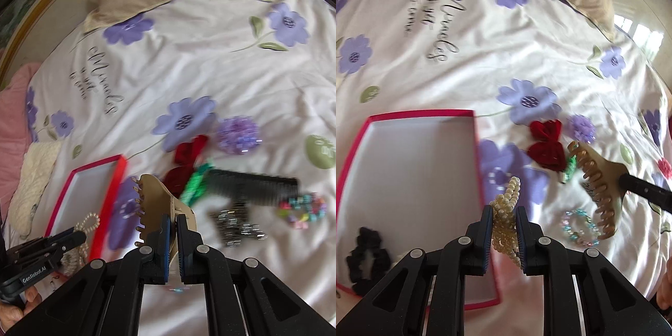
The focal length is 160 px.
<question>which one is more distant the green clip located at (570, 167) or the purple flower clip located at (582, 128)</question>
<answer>the purple flower clip</answer>
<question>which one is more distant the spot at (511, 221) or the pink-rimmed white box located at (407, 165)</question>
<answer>the pink-rimmed white box located at (407, 165)</answer>
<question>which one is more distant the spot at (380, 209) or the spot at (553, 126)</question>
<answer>the spot at (553, 126)</answer>
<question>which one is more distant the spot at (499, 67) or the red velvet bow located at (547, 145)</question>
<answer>the spot at (499, 67)</answer>
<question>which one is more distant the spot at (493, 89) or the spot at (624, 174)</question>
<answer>the spot at (493, 89)</answer>
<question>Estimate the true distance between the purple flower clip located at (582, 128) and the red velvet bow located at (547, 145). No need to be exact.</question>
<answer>4 inches</answer>
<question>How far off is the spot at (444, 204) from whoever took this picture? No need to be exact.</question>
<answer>7 inches</answer>
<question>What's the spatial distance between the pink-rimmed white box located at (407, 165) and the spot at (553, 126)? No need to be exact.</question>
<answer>11 inches</answer>
